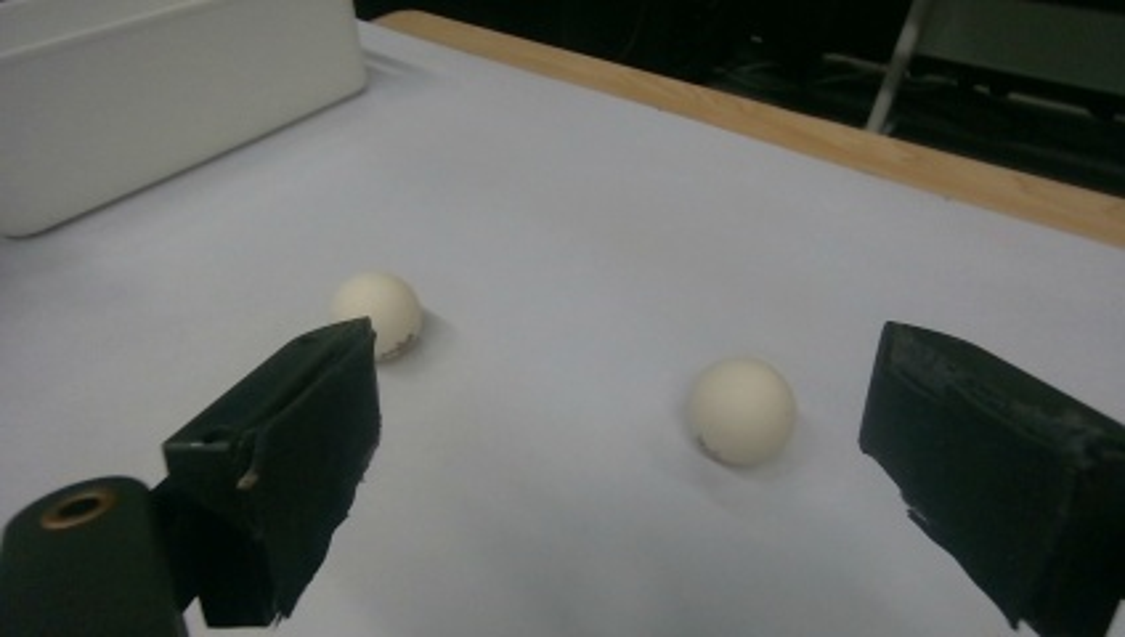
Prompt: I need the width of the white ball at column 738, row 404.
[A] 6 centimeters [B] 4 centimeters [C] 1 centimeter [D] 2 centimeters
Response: B

